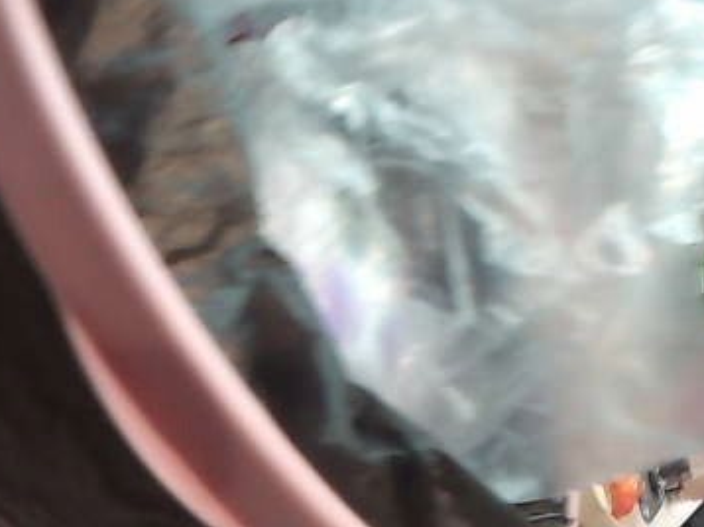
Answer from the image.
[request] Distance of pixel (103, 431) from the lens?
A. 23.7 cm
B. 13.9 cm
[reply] B
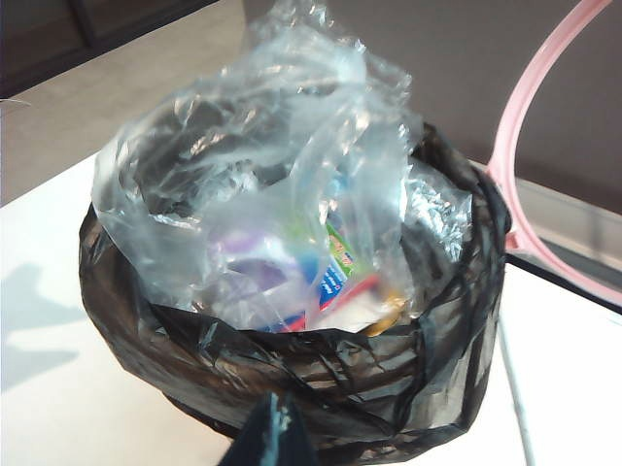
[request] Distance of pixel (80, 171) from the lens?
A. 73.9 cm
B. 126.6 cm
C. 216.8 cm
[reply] A
